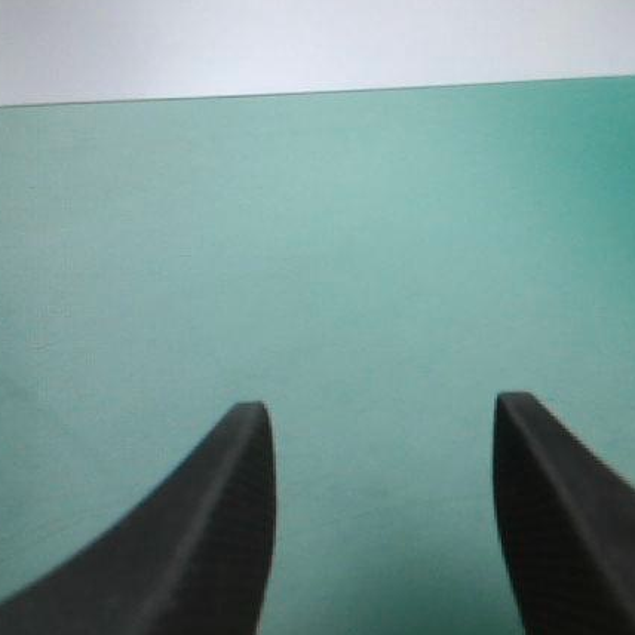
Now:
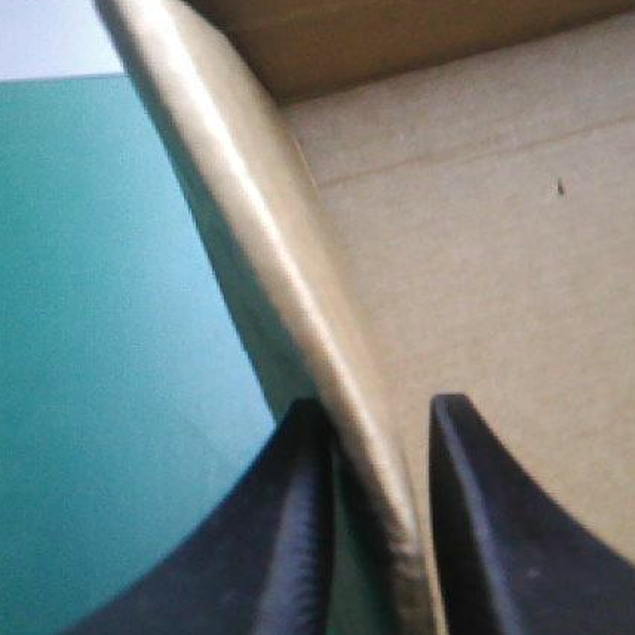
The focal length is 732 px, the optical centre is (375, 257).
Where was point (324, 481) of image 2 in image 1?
on the gripper
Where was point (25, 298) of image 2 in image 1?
out of view
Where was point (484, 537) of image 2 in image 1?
on the gripper
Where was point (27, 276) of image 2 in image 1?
out of view
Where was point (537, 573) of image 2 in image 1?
on the gripper
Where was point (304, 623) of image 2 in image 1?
on the gripper
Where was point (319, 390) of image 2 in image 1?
moved
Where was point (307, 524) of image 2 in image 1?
on the gripper
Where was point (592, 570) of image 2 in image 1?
on the gripper
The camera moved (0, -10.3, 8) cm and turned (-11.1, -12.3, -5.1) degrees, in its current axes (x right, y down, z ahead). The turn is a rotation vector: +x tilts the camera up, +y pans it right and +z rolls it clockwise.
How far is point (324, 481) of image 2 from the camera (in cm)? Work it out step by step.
Match in image 1: it moves with the camera, so can't triangulate
Depth ≈ 9.6 cm
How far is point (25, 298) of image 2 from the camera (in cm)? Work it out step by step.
Match in image 1: out of view, so can't triangulate
Depth ≈ 38.3 cm
